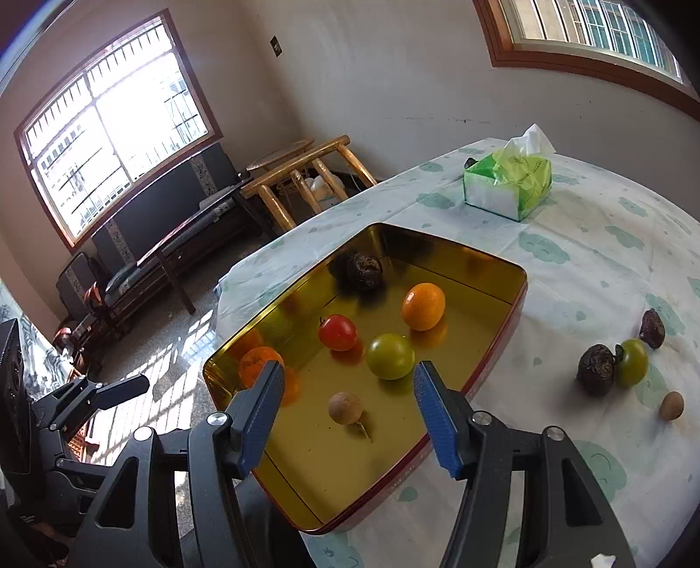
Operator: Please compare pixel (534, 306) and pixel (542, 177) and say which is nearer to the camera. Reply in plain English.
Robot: Of pixel (542, 177) and pixel (534, 306), the one nearer the lens is pixel (534, 306).
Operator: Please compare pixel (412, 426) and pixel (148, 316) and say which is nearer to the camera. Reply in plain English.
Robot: Of pixel (148, 316) and pixel (412, 426), the one nearer the lens is pixel (412, 426).
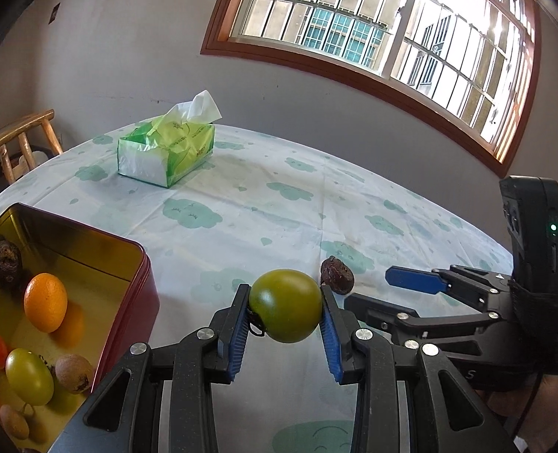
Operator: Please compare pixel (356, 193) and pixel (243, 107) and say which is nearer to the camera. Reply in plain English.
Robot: Of pixel (243, 107) and pixel (356, 193), the one nearer the lens is pixel (356, 193).
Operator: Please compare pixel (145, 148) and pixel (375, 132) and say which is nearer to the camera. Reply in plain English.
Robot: Of pixel (375, 132) and pixel (145, 148), the one nearer the lens is pixel (145, 148).
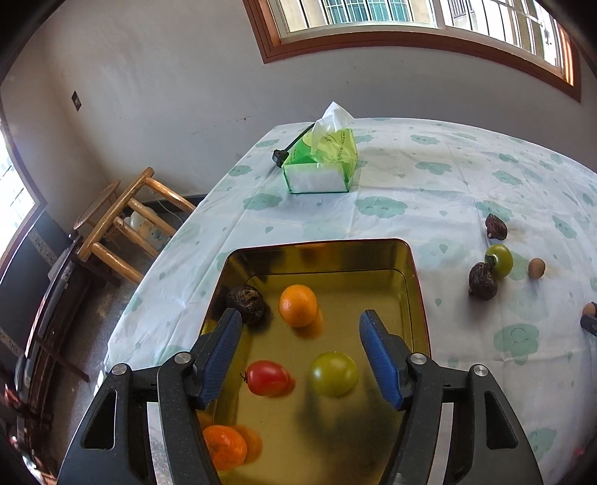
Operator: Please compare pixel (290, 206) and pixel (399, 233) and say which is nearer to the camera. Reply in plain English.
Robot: Of pixel (399, 233) and pixel (290, 206), the one nearer the lens is pixel (399, 233).
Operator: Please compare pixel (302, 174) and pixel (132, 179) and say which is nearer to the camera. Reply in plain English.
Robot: Of pixel (132, 179) and pixel (302, 174), the one nearer the lens is pixel (302, 174).
